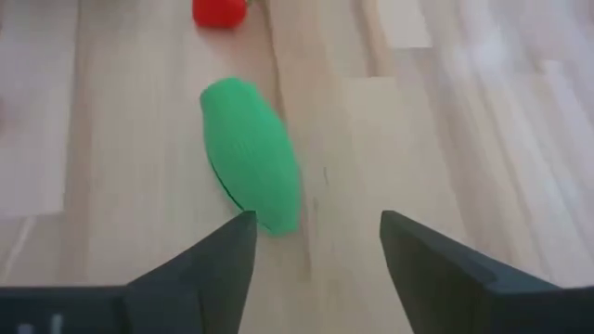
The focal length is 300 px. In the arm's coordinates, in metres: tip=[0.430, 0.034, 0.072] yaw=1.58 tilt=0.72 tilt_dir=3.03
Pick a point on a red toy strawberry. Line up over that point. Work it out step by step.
Red toy strawberry: pixel (217, 13)
Where the gripper would land: (296, 244)
Gap right in the picture: about -0.059 m
Gap up in the picture: about 0.155 m
Picture right, in the arm's axes = (cos(yaw), sin(yaw)) = (cos(1.58), sin(1.58)) = (-0.009, 1.000)
Picture up, in the arm's axes = (-sin(yaw), cos(yaw)) = (-1.000, -0.009)
Move = gap right * picture right + gap up * picture up = -0.059 * (-0.009, 1.000) + 0.155 * (-1.000, -0.009) = (-0.154, -0.060) m
Goal = tip + move = (0.430, 0.034) + (-0.154, -0.060) = (0.276, -0.026) m
Distance to move = sqrt((-0.154)^2 + (-0.060)^2) = 0.165 m
Lined up before moving (within 0.02 m)? 0.165 >= 0.02, so no
